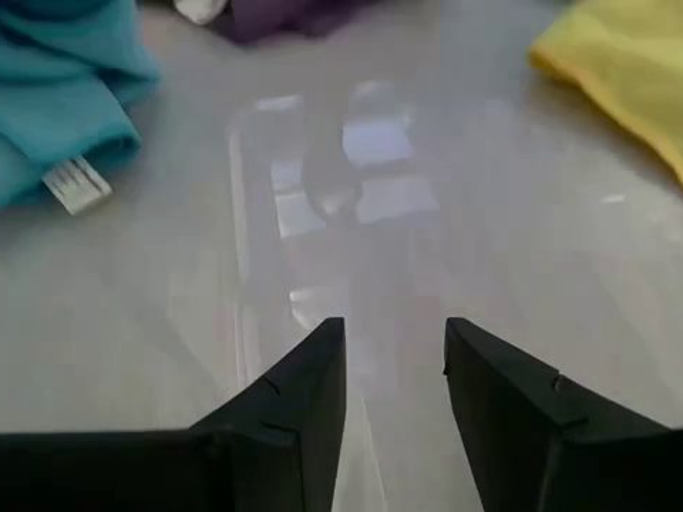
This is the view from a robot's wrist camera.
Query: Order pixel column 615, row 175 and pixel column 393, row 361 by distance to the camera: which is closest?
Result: Pixel column 393, row 361.
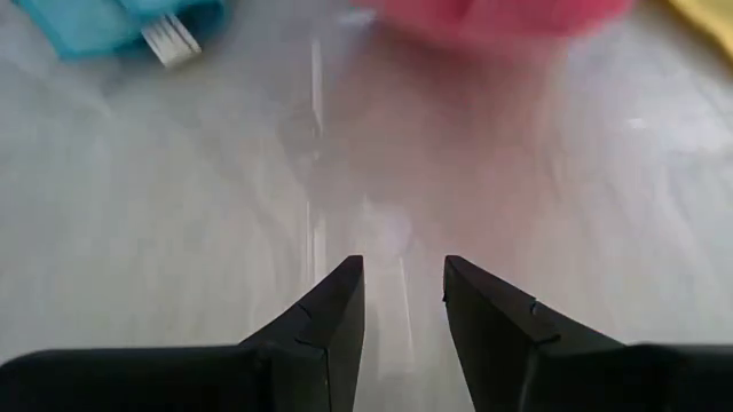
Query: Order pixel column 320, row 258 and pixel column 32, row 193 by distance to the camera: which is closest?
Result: Pixel column 320, row 258.
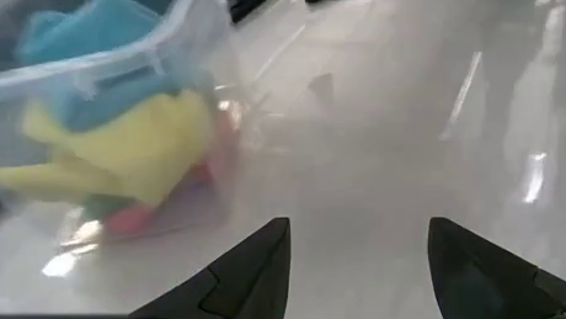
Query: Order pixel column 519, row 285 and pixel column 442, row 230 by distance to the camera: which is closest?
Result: Pixel column 519, row 285.
